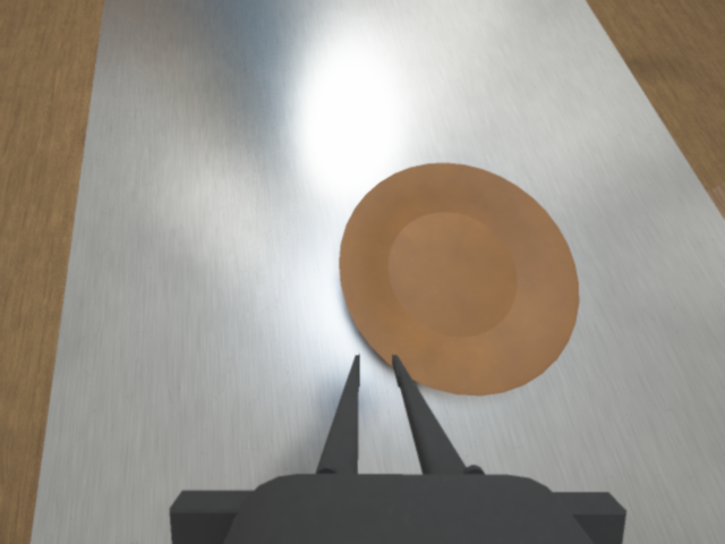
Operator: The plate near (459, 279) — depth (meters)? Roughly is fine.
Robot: 0.30 meters
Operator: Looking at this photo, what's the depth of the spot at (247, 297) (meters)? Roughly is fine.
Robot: 0.28 meters
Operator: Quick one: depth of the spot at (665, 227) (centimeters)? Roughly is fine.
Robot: 35 centimeters
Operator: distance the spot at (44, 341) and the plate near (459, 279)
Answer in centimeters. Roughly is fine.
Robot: 125 centimeters
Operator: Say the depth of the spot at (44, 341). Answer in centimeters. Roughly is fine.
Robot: 89 centimeters
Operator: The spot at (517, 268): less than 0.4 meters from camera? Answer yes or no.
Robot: Yes
